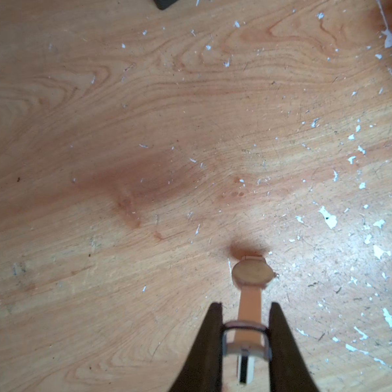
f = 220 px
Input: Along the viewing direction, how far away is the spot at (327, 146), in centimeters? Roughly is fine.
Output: about 16 centimeters
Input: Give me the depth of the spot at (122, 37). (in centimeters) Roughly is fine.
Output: about 18 centimeters
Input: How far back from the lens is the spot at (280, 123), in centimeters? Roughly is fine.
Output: about 16 centimeters
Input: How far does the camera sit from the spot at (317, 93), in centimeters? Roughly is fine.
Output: about 15 centimeters
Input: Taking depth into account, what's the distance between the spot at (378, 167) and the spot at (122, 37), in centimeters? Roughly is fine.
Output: about 22 centimeters
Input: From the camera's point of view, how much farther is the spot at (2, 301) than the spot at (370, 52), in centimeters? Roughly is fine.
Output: about 8 centimeters
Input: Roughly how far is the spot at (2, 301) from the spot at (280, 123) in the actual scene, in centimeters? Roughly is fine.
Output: about 27 centimeters
